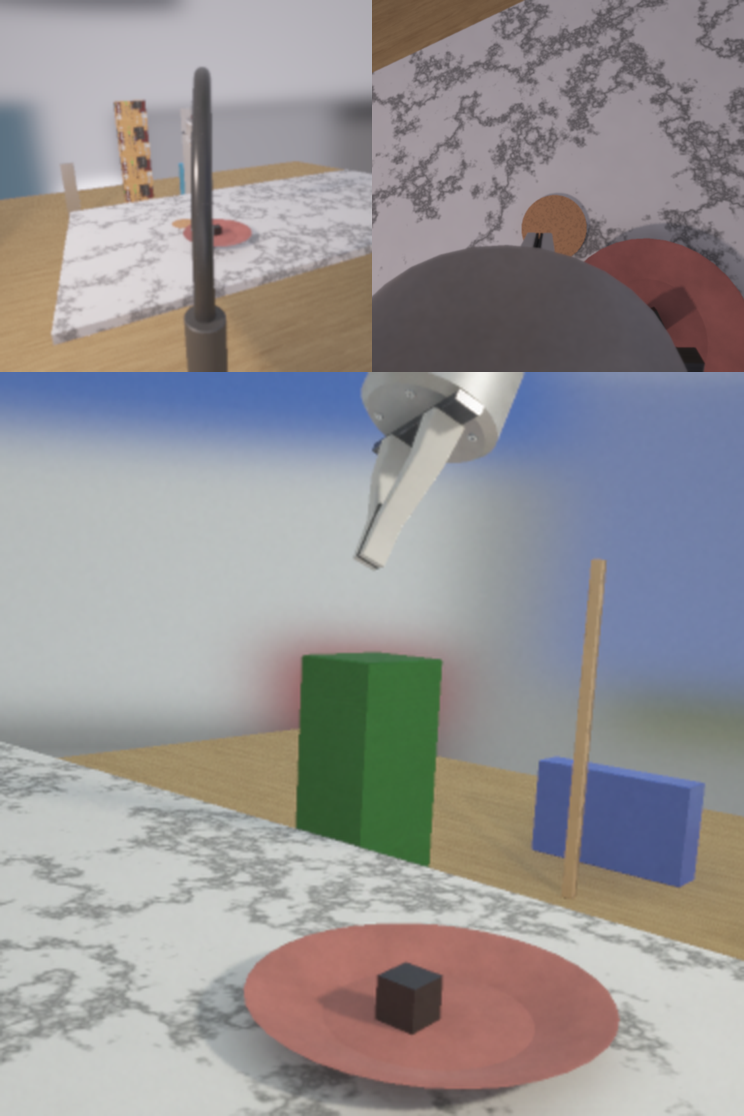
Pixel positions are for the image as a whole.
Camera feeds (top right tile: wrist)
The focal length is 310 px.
| the coaster seen at x=557, y=222 camera depth | 45.0 cm |
| the coaster seen at x=557, y=222 distance from the plate seen at x=687, y=300 | 20.0 cm |
| the spot at pixel x=439, y=92 depth from viewpoint | 55.0 cm |
| the plate seen at x=687, y=300 camera depth | 39.4 cm |
| distance from the spot at pixel x=632, y=103 to the spot at pixel x=397, y=49 | 164.5 cm |
| d(the spot at pixel x=439, y=92, the spot at pixel x=373, y=195) | 21.2 cm |
